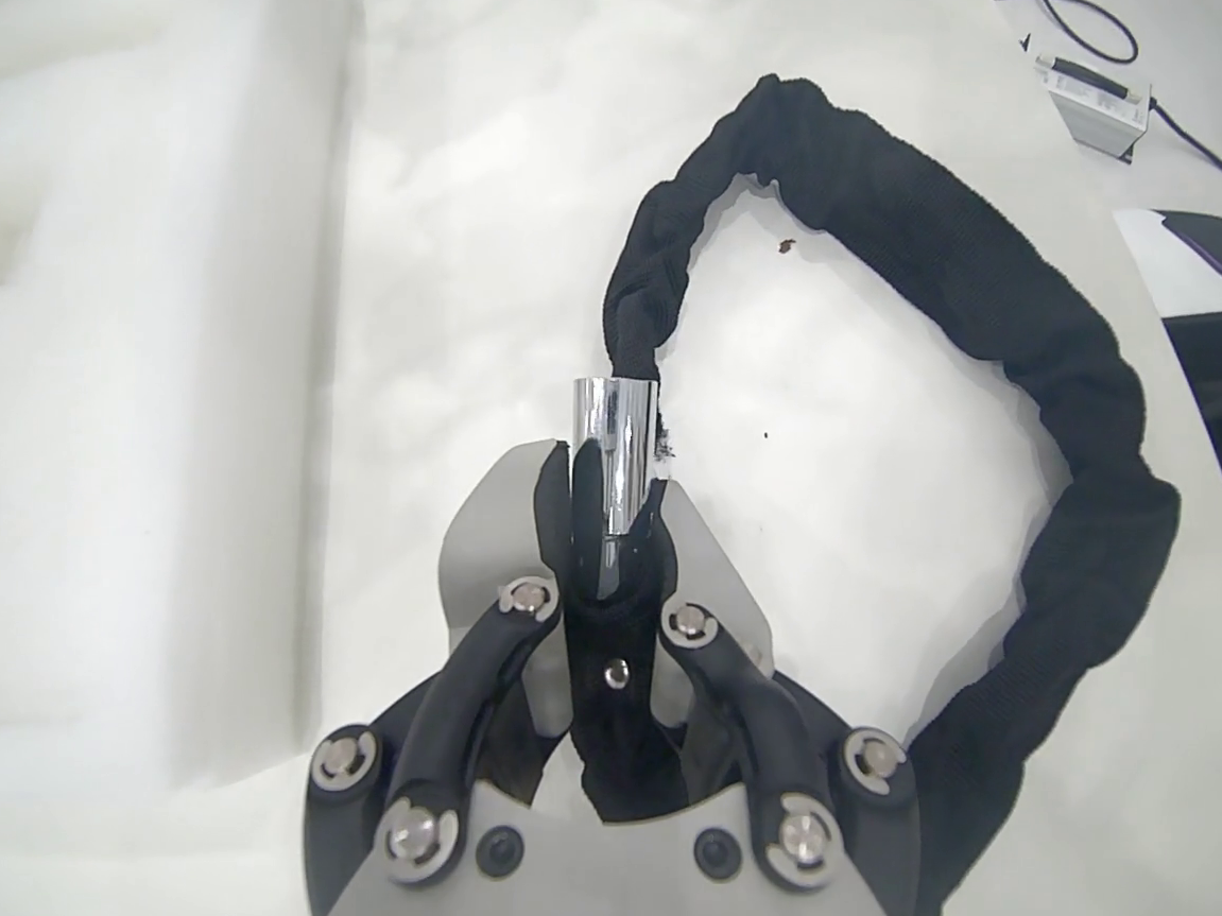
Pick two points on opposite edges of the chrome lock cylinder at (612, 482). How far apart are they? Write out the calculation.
Actual size ≈ 4.9 cm
Opposite edges: (608, 591), (617, 378)
Apparent size = √((617 − 608)² + (591 − 378)²) = 213 px
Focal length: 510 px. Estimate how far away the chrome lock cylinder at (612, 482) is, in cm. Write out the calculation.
Distance from the camera = focal length × actual size / apparent size = 510 × 4.9 / 213 = 11.7 cm
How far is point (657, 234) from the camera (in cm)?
15.0
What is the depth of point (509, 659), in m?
0.081
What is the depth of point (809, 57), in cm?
19.1
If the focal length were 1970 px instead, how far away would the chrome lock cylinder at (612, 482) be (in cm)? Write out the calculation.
Distance from the camera = focal length × actual size / apparent size = 1970 × 4.9 / 213 = 45.3 cm
